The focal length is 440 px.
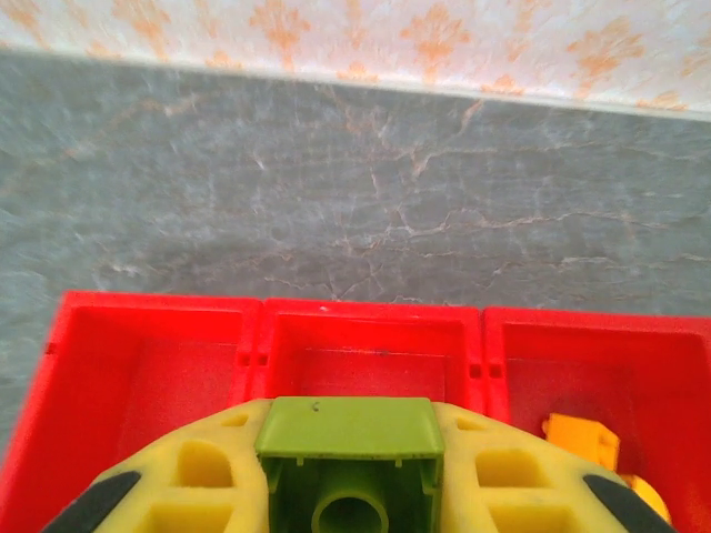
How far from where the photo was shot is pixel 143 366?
310 millimetres

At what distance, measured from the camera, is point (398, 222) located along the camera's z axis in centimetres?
34.7

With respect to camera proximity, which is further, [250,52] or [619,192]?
[250,52]

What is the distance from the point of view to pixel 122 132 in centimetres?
40.6

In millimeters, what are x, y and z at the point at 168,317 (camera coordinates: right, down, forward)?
(-114, 32, 258)

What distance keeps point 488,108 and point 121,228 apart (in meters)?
0.335

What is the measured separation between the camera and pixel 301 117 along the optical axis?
1.308 ft

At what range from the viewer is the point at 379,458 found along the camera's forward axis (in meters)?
0.064

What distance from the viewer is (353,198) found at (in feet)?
1.179

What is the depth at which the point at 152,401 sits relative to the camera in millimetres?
300

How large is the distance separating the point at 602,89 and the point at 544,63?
0.060 metres

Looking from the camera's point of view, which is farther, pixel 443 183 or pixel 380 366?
pixel 443 183

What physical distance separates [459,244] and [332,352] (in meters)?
0.127

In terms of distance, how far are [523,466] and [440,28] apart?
0.386 meters

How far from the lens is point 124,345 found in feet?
0.989

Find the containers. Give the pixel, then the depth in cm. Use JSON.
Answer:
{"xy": [258, 324], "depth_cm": 23.8}

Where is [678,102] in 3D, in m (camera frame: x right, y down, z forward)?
(0.283, -0.143, 0.383)

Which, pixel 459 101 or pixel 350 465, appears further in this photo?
pixel 459 101

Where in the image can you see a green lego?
(349,458)
